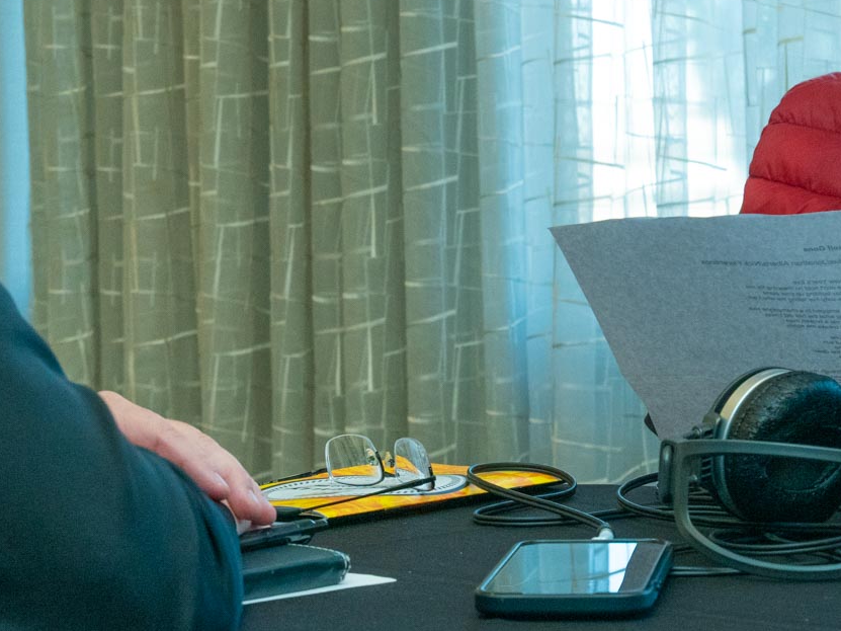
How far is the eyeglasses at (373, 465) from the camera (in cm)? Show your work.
Opposite edges: (325, 458), (430, 467)
Physical size ≈ 9.4 cm
Apparent size = sqrt((430 - 325)^2 + (467 - 458)^2) = 105 px
Focal length ≈ 1510 px
Depth = focal length * physical size / apparent size = 1510 * 9.4 / 105 = 135.2 cm
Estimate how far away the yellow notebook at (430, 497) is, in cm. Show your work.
Opposite edges: (274, 505), (560, 480)
Physical size ≈ 23.7 cm
Apparent size = sqrt((560 - 274)^2 + (505 - 480)^2) = 287 px
Depth = focal length * physical size / apparent size = 1510 * 23.7 / 287 = 124.7 cm
